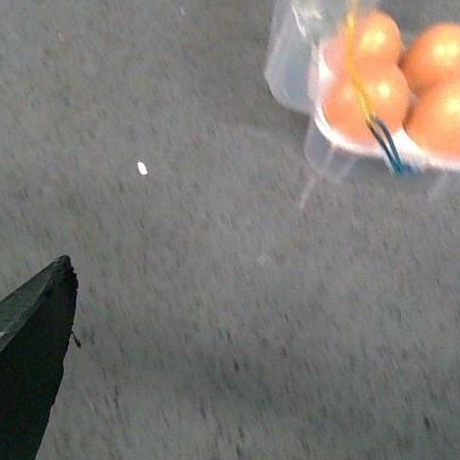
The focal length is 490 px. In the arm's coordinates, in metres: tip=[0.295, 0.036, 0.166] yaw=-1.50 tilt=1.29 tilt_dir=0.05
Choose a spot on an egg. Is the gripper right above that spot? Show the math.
Egg: at (449, 122)
Going straight down, the gripper lands at: (223, 448)
Gap right in the picture ≈ 0.108 m
Gap up in the picture ≈ 0.137 m
Picture right, in the arm's axes = (cos(yaw), sin(yaw)) = (cos(-1.50), sin(-1.50)) = (0.071, -0.997)
Picture up, in the arm's axes = (-sin(yaw), cos(yaw)) = (0.997, 0.071)
Move = gap right × picture right + gap up × picture up = 0.108 × (0.071, -0.997) + 0.137 × (0.997, 0.071) = (0.144, -0.098) m
New position = tip + move = (0.295, 0.036) + (0.144, -0.098) = (0.439, -0.062) m
Length of the move = √(0.144² + (-0.098)²) = 0.174 m
Lined up (within 0.02 m)? 0.174 ≥ 0.02, so no
